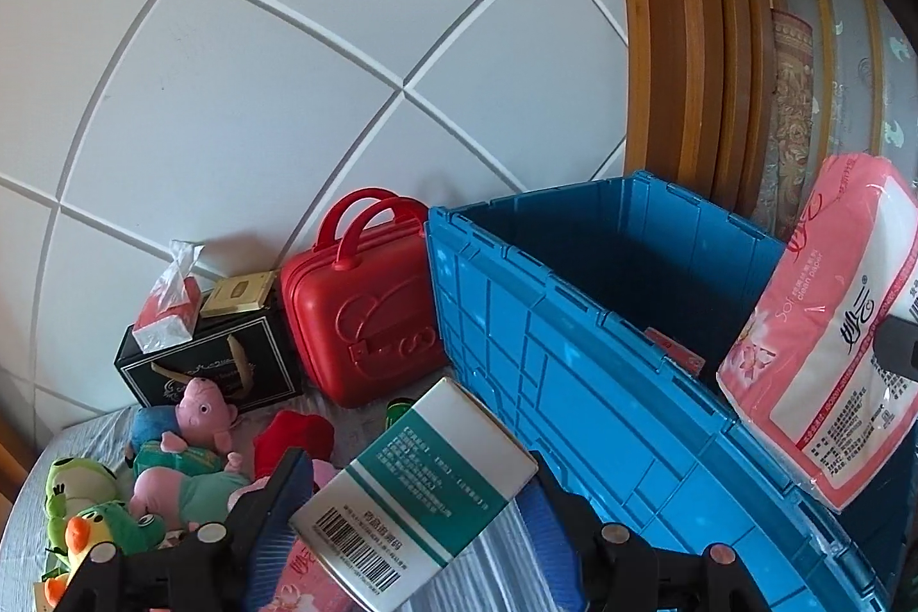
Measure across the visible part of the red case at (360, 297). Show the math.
Actual size ≈ 30.1 cm
Opposite edges: (346, 195), (374, 399)
Size in pixels = sqrt((374 - 346)^2 + (399 - 195)^2) = 206 px
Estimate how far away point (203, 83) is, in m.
0.41
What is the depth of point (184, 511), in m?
0.41
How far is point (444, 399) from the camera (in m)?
0.10
